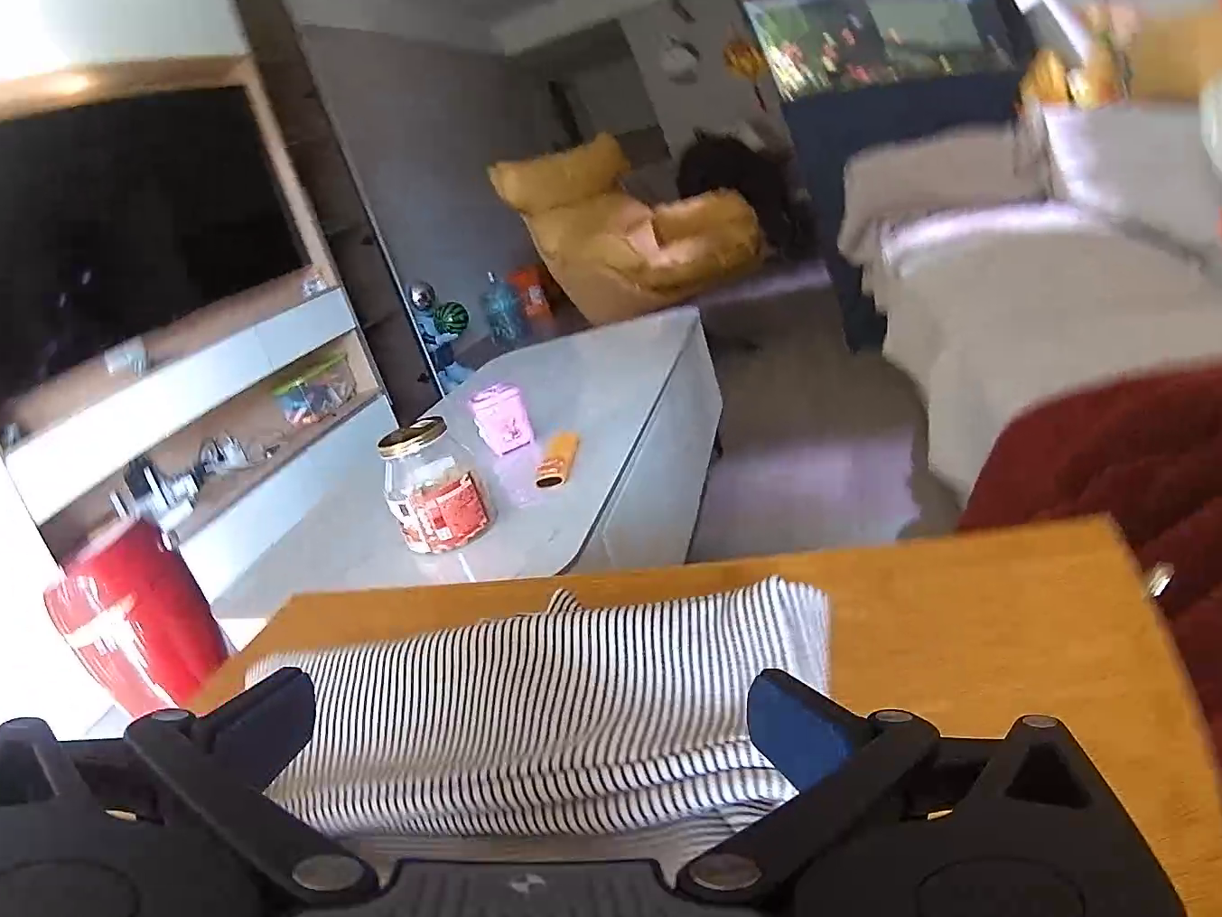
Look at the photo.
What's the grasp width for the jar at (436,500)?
11.3 centimetres
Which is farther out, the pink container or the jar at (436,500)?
The pink container
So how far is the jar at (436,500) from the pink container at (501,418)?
28.2 centimetres
